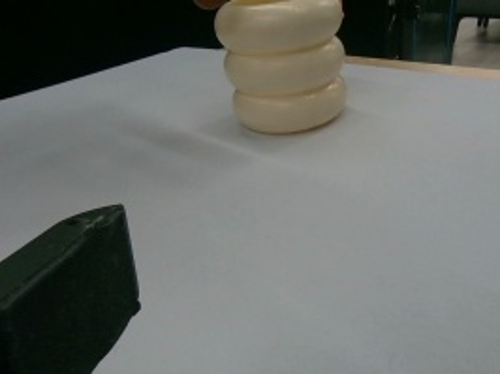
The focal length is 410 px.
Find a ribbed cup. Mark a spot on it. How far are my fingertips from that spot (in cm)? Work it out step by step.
Where the fingertips would meet: at (339, 249), depth ≈ 11.2 cm
Ribbed cup: at (284, 66), depth ≈ 31.2 cm
Ahead = object depth − fingertip depth = 31.2 − 11.2 = 20.0 cm
Right of the fingertips ≈ -2.6 cm
Down from the fingertips ≈ -12.8 cm
Distance = √(ahead² + right² + down²) = √(20.0² + (-2.6)² + (-12.8)²) = 23.9 cm
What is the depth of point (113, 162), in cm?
34.1
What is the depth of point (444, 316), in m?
0.172
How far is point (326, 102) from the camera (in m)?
0.337
